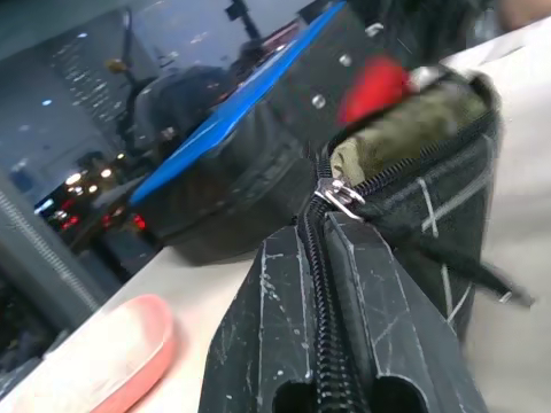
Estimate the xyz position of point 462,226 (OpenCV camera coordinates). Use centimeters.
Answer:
(5.6, 0.6, 13.8)

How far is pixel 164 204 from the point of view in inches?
17.70

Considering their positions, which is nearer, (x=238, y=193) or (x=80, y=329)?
(x=238, y=193)

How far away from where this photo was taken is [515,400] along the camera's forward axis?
0.176 m

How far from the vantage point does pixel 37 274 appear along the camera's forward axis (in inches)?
30.47

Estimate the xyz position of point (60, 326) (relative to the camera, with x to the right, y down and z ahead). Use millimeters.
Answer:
(-397, 223, 831)

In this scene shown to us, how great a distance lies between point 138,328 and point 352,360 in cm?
37.8

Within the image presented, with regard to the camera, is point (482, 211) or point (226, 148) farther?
point (226, 148)

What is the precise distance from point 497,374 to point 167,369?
24.9cm

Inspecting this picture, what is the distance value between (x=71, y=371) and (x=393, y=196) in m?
0.373

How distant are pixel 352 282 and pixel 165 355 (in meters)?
0.306

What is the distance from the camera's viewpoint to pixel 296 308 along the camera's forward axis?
6.6 cm

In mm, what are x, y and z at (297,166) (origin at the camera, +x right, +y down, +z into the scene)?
(21, -36, 426)

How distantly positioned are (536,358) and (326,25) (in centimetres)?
43.8

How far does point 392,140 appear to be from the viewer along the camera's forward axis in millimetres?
153

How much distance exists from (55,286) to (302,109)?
578 millimetres

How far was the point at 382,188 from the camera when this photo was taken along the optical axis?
0.116 m

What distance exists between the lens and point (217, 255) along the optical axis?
1.538 feet

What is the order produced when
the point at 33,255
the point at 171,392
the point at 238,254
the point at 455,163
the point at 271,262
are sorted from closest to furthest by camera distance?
the point at 271,262, the point at 455,163, the point at 171,392, the point at 238,254, the point at 33,255

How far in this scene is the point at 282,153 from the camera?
16.46 inches

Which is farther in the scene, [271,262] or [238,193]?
[238,193]

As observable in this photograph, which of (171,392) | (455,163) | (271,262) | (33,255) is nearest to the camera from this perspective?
(271,262)

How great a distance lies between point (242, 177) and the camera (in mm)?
396
